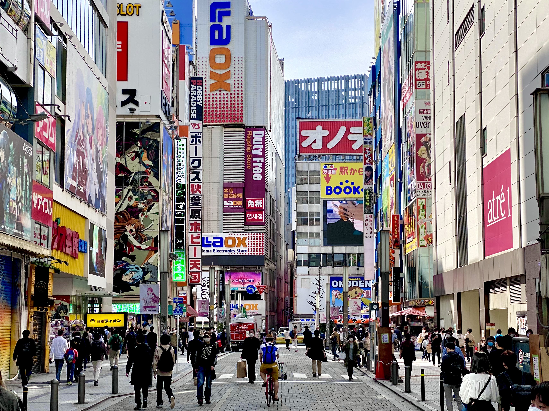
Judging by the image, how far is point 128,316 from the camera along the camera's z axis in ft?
175

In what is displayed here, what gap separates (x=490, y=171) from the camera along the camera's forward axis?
139 feet

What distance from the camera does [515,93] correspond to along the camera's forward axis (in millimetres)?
37765

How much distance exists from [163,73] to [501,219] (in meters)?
35.9

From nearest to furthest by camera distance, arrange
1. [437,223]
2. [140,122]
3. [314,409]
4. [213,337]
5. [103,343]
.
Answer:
[314,409], [213,337], [103,343], [437,223], [140,122]

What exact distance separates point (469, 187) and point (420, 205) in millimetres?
15227

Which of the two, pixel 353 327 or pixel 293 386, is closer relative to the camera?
pixel 293 386

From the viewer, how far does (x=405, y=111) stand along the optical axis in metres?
68.5

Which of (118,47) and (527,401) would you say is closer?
(527,401)

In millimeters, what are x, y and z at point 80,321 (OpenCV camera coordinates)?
(-11027, 6575, 46492)

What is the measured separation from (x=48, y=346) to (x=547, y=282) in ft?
85.5

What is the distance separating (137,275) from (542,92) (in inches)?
2298

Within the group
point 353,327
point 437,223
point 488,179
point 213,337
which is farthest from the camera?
point 353,327

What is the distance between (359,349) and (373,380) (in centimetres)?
685

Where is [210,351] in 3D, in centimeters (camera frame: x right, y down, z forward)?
(-153, 350, 1949)

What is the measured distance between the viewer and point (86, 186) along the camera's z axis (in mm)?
38868

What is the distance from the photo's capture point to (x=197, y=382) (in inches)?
783

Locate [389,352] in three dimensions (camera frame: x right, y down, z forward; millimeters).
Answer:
(3825, 4887, 27049)

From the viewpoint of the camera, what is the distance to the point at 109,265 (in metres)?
45.9

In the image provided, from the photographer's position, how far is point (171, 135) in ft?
238

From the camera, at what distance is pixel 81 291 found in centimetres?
4395

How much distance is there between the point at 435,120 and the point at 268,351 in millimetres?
40078
